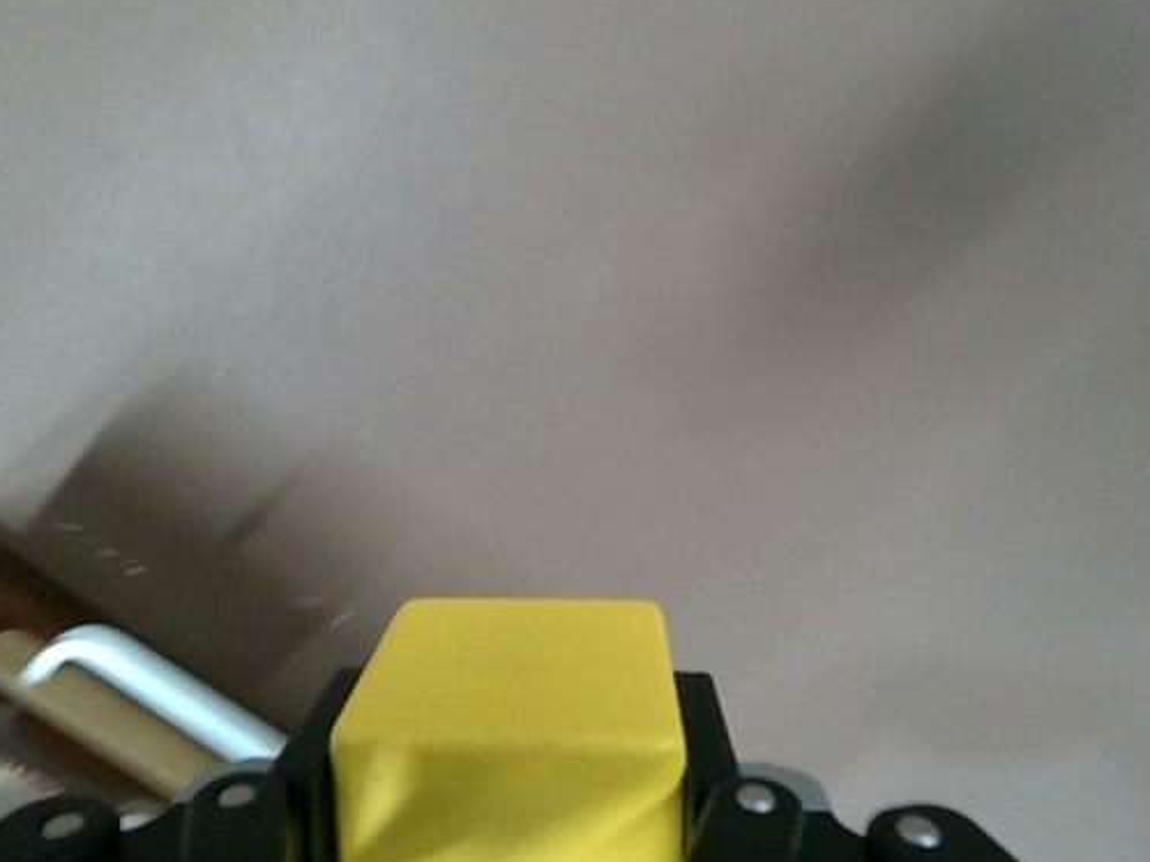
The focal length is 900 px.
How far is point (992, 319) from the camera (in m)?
0.483
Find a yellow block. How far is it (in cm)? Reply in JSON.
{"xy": [505, 740], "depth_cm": 12.0}
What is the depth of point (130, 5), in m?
0.422
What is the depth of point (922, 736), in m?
0.582
